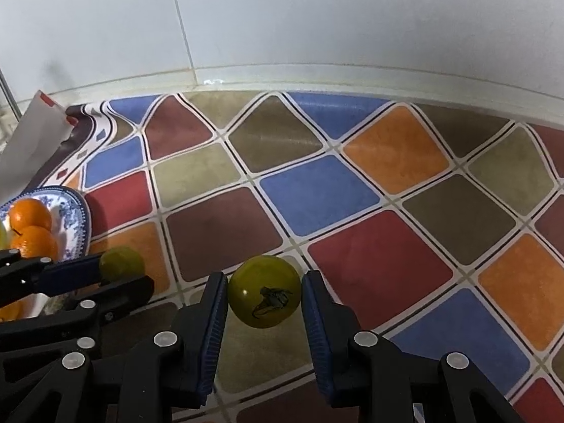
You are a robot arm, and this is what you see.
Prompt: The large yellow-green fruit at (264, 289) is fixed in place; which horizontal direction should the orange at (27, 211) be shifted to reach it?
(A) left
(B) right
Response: (B) right

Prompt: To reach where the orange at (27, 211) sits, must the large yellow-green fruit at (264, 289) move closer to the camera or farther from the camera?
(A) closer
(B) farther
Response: (B) farther

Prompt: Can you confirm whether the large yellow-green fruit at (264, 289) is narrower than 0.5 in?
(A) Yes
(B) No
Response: (B) No

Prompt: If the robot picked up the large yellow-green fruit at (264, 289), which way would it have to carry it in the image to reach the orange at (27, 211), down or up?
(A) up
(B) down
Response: (A) up

